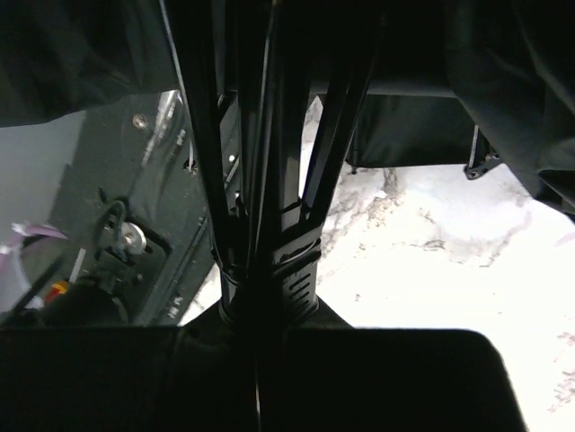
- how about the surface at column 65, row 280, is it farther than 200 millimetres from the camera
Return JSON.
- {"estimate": true}
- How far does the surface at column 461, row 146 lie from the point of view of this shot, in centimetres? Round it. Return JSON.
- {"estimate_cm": 22}
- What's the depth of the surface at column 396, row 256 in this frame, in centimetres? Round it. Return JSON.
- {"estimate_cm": 25}
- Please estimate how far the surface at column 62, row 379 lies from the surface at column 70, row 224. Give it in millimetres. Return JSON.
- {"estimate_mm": 336}
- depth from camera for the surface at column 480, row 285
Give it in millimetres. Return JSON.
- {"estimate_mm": 244}
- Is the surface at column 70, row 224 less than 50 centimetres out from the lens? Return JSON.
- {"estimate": true}
